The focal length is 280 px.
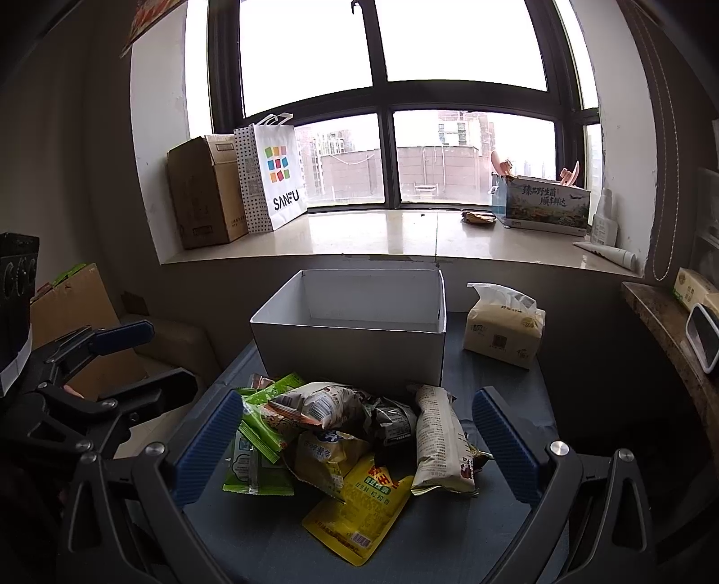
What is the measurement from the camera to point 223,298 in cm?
78.1

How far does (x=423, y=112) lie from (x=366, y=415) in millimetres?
1062

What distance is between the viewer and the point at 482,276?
54.1 centimetres

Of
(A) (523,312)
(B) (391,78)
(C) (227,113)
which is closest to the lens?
(A) (523,312)

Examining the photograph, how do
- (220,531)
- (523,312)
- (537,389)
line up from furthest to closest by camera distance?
1. (523,312)
2. (537,389)
3. (220,531)

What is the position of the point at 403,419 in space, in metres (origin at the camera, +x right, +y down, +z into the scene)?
(0.052, 0.149, 0.299)

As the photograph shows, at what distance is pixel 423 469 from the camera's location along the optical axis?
0.220m

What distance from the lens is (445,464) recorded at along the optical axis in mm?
219

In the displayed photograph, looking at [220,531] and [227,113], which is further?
[227,113]

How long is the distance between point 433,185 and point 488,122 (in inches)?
14.29

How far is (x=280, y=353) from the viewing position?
1.361 feet

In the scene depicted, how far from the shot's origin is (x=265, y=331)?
40.2 cm

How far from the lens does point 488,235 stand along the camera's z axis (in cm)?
68.3

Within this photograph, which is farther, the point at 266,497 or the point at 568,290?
the point at 568,290

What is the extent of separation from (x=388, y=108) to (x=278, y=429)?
1.089 m

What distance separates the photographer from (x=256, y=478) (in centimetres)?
23.7

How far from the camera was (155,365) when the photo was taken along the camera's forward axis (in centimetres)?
88.6

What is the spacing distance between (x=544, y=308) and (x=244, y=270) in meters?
0.758

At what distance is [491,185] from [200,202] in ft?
3.558

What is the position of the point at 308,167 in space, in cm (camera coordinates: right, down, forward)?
(-22.2, -55.5, 112.4)

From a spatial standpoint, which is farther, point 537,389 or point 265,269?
point 265,269

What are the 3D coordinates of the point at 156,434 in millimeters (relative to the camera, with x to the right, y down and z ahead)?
(-639, 434, 606)

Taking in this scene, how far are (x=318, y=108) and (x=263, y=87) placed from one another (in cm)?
34.2
